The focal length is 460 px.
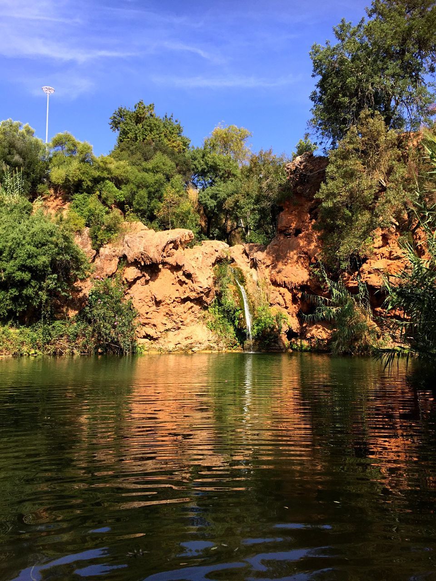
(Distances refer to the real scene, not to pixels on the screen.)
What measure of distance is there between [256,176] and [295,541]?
35.2m

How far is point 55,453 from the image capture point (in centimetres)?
562

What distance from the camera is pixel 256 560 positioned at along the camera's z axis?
2791 mm

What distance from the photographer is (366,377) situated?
13938 millimetres

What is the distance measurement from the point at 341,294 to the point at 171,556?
15313 mm

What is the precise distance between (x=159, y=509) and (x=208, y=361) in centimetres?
1708

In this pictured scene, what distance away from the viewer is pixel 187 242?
29062 mm

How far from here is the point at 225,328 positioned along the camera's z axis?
2919 cm

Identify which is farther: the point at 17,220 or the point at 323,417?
the point at 17,220

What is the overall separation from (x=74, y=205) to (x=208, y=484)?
31695mm

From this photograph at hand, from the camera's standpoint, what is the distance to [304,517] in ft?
11.5

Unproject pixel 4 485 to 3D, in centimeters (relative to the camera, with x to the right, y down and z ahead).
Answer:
(-202, 184, 438)

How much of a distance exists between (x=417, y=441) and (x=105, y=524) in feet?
14.5

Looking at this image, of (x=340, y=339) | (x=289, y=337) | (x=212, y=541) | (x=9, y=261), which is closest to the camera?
(x=212, y=541)

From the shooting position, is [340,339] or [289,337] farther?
[289,337]

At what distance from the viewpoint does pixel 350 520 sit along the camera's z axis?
3445 millimetres

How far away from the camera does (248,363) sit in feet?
63.1

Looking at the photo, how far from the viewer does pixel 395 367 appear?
1748 centimetres

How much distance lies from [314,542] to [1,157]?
40.1 meters

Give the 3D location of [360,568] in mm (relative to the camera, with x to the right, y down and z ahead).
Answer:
(825, 1611, 2691)

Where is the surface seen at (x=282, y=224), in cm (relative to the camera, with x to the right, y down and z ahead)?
(434, -447, 3119)

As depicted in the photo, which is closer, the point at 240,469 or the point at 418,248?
the point at 240,469

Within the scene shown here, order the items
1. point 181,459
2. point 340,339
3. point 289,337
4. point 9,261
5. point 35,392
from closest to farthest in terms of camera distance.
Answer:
point 181,459 → point 35,392 → point 340,339 → point 9,261 → point 289,337
